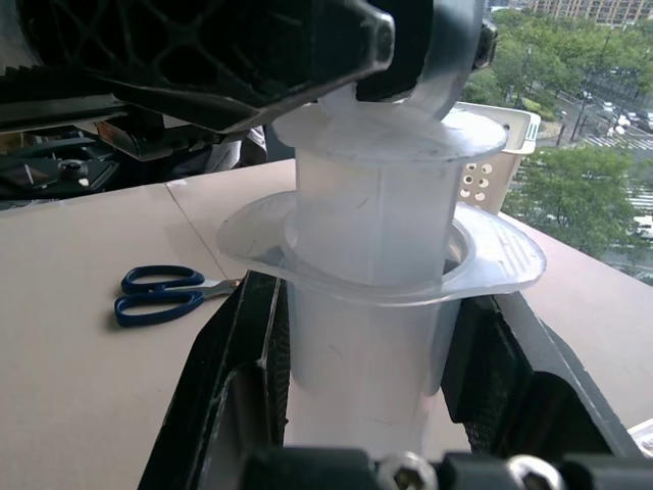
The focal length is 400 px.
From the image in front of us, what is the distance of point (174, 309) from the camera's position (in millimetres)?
331

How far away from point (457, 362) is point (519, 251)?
0.025m

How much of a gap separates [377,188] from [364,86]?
15 millimetres

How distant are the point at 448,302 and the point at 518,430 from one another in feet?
0.074

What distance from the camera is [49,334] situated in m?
0.324

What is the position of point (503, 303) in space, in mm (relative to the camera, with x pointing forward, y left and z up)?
(70, -32, -10)

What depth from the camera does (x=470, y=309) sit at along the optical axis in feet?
0.238

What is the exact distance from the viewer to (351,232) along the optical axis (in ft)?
0.212

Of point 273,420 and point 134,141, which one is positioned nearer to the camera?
point 273,420

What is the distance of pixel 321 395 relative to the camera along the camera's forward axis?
85 millimetres

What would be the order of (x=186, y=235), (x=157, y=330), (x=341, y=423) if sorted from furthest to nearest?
(x=186, y=235)
(x=157, y=330)
(x=341, y=423)

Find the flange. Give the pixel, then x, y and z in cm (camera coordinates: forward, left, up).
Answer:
[491,265], at (7.1, -3.0, -0.4)

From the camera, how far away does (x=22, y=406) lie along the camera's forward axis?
10.50 inches

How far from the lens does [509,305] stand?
0.070 m

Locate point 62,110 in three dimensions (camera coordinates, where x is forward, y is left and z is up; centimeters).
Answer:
(8.0, 5.1, 2.7)

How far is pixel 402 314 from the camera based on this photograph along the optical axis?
6.8 centimetres

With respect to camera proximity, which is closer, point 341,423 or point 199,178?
point 341,423

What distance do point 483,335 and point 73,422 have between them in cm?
28.0
